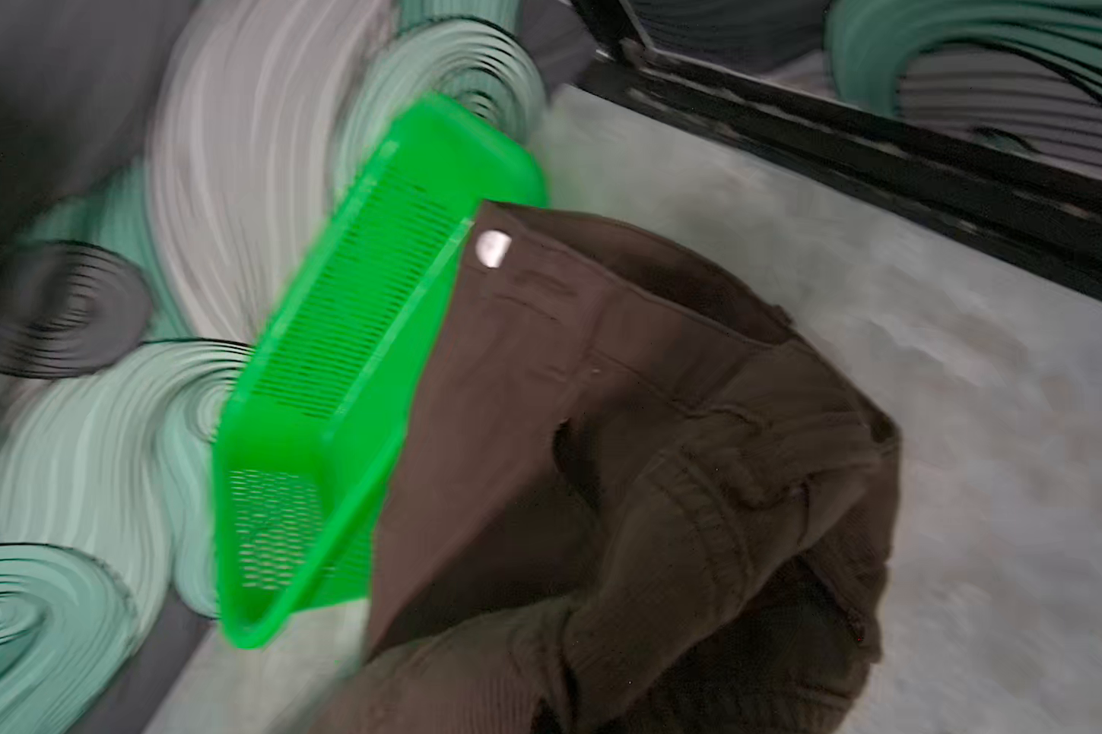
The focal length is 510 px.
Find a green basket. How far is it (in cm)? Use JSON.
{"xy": [312, 424], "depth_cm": 52.7}
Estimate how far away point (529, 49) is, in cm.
46.2
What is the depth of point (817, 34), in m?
0.317
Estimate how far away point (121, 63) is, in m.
0.343
